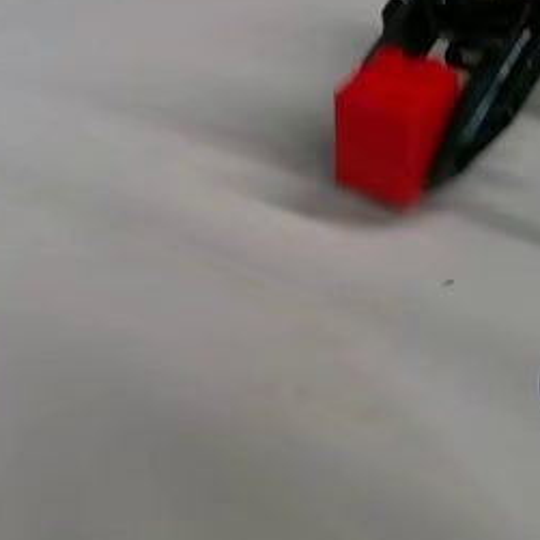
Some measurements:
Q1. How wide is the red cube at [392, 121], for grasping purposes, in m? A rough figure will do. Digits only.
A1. 0.04

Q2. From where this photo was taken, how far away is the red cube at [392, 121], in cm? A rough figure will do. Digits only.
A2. 29

